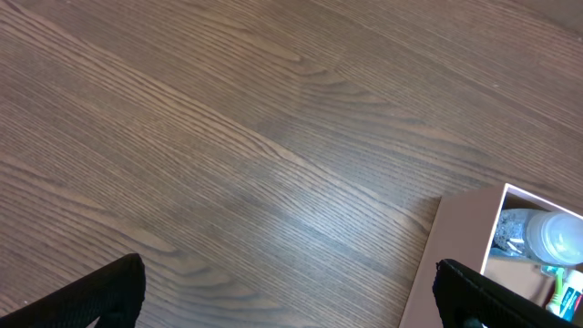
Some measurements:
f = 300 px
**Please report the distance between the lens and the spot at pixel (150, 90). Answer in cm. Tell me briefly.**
Estimated at 36.6 centimeters.

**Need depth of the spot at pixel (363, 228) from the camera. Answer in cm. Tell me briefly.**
Close to 35.1 centimeters.

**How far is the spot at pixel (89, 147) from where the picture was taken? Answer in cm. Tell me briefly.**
It's roughly 34.4 centimeters from the lens.

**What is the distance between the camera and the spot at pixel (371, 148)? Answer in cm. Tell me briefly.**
Around 37.5 centimeters.

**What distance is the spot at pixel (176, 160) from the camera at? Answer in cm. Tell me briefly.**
Around 34.9 centimeters.

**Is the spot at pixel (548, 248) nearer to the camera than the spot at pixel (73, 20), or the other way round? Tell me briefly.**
The closer one is the spot at pixel (548, 248).

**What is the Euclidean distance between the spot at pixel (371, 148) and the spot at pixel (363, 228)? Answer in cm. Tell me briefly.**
I'd say 10.0 centimeters.

